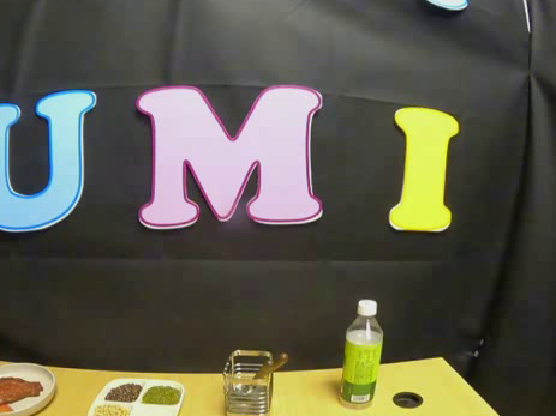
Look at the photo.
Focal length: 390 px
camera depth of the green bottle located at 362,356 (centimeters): 57.2
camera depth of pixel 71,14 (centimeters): 71.5
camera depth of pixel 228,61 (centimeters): 77.5
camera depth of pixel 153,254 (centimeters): 76.1
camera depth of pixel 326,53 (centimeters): 81.6
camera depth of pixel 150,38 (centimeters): 74.6
